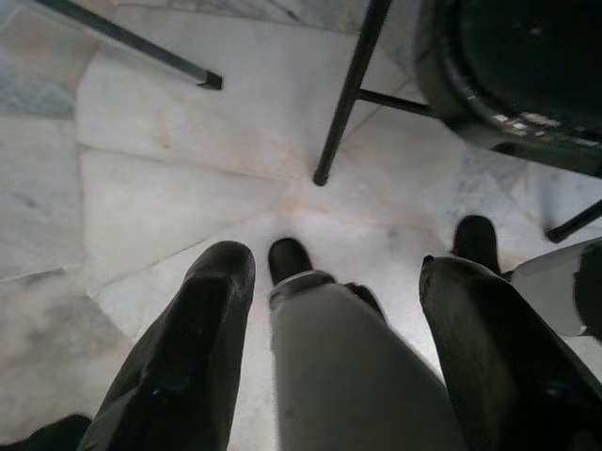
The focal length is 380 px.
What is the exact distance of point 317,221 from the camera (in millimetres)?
654

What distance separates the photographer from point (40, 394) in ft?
2.091

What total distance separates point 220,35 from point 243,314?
0.653m

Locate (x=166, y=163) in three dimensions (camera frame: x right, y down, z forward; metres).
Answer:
(-0.227, -0.102, 0.636)

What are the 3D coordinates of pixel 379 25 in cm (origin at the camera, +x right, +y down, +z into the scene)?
(7.6, -19.9, 38.2)

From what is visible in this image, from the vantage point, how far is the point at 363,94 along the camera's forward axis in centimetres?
48.1

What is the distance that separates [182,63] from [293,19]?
21.1 centimetres

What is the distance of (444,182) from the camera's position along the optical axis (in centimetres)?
66.2

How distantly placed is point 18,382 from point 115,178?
37.7cm

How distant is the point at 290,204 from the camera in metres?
0.650

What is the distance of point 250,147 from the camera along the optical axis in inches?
25.25

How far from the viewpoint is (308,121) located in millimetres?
644

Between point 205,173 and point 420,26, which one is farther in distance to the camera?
point 205,173

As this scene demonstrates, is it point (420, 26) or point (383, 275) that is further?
point (383, 275)

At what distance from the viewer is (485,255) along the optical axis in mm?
639

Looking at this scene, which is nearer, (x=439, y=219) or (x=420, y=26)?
(x=420, y=26)

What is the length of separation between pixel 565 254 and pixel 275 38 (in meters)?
0.528

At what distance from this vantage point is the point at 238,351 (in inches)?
3.20

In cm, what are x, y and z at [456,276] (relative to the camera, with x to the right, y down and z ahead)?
(3.4, 1.2, 8.5)

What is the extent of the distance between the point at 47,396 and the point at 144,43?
1.920 feet

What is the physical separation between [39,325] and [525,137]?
73.5cm
